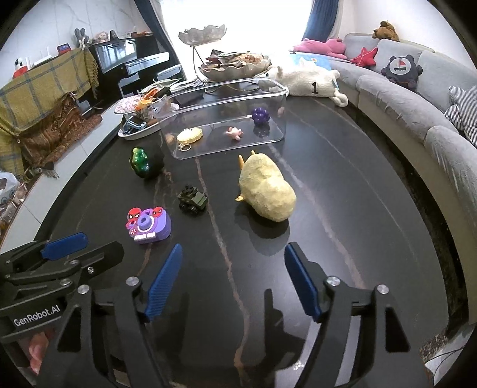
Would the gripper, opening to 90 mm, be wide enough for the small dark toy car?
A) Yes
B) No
A) Yes
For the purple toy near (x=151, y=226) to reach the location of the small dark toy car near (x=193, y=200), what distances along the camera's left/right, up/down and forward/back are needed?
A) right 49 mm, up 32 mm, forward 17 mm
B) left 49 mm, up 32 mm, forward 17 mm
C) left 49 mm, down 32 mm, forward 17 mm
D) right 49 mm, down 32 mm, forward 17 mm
A) right 49 mm, up 32 mm, forward 17 mm
